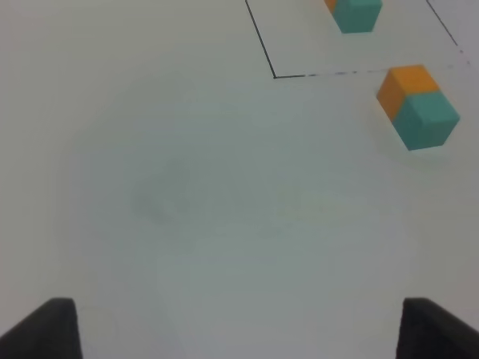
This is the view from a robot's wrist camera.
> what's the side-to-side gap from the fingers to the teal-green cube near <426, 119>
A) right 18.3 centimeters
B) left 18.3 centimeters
A) right 18.3 centimeters
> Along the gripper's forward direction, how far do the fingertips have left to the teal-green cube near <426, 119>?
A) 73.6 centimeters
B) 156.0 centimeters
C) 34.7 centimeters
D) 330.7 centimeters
C) 34.7 centimeters
